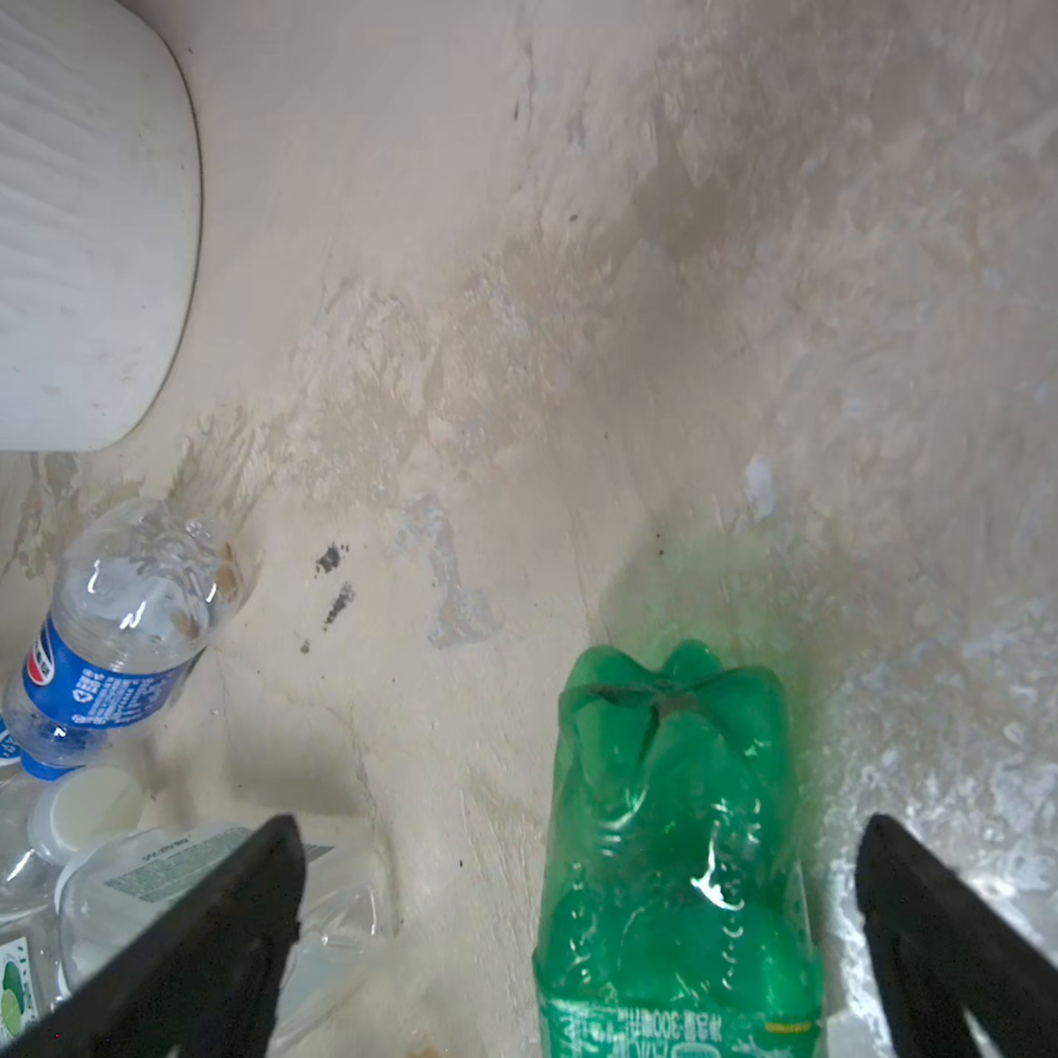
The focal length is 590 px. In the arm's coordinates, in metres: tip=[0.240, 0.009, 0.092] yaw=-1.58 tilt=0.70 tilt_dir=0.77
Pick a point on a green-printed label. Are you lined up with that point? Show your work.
Green-printed label: at (611, 1023)
Going straight down, the gripper lands at: (675, 778)
Error right in the image ≈ -0.017 m
Error up in the image ≈ -0.059 m
Image right, in the arm's axes = (cos(yaw), sin(yaw)) = (cos(-1.58), sin(-1.58)) = (-0.009, -1.000)
Image up, in the arm's axes = (-sin(yaw), cos(yaw)) = (1.000, -0.009)
Move = error right × image right + error up × image up = -0.017 × (-0.009, -1.000) + (-0.059) × (1.000, -0.009) = (-0.059, 0.018) m
Target = tip + move = (0.240, 0.009) + (-0.059, 0.018) = (0.181, 0.027) m
Distance to move = √((-0.059)² + 0.018²) = 0.062 m
Lined up (within 0.02 m)? 0.062 ≥ 0.02, so no
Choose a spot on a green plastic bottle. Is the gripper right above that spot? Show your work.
Green plastic bottle: at (675, 960)
Going straight down, the gripper lands at: (675, 778)
Error right in the image ≈ -0.003 m
Error up in the image ≈ -0.042 m
Image right, in the arm's axes = (cos(yaw), sin(yaw)) = (cos(-1.58), sin(-1.58)) = (-0.009, -1.000)
Image up, in the arm's axes = (-sin(yaw), cos(yaw)) = (1.000, -0.009)
Move = error right × image right + error up × image up = -0.003 × (-0.009, -1.000) + (-0.042) × (1.000, -0.009) = (-0.042, 0.003) m
Target = tip + move = (0.240, 0.009) + (-0.042, 0.003) = (0.198, 0.012) m
Distance to move = √((-0.042)² + 0.003²) = 0.042 m
Lined up (within 0.02 m)? 0.042 ≥ 0.02, so no
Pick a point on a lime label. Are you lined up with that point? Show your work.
Lime label: at (5, 1004)
Going straight down, the gripper lands at: (675, 778)
Error right in the image ≈ -0.388 m
Error up in the image ≈ -0.194 m
Image right, in the arm's axes = (cos(yaw), sin(yaw)) = (cos(-1.58), sin(-1.58)) = (-0.009, -1.000)
Image up, in the arm's axes = (-sin(yaw), cos(yaw)) = (1.000, -0.009)
Move = error right × image right + error up × image up = -0.388 × (-0.009, -1.000) + (-0.194) × (1.000, -0.009) = (-0.191, 0.390) m
Target = tip + move = (0.240, 0.009) + (-0.191, 0.390) = (0.049, 0.399) m
Distance to move = √((-0.191)² + 0.390²) = 0.434 m
Lined up (within 0.02 m)? 0.434 ≥ 0.02, so no
